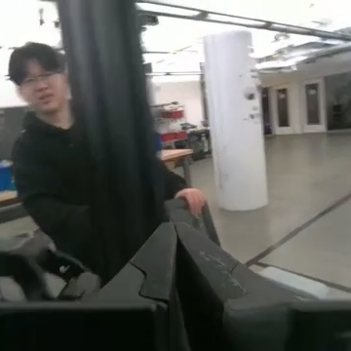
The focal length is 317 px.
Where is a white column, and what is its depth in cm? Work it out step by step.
Pixel: (235, 117)
Edges: (225, 32), (245, 210)
Size in the image = √((245 - 225)² + (210 - 32)²) = 179 px
Real size ≈ 207.7 cm
Depth = focal length × real size / size in the image = 317 × 207.7 / 179 = 367.8 cm
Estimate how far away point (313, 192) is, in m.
4.127
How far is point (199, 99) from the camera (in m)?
5.340
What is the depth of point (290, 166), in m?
5.108
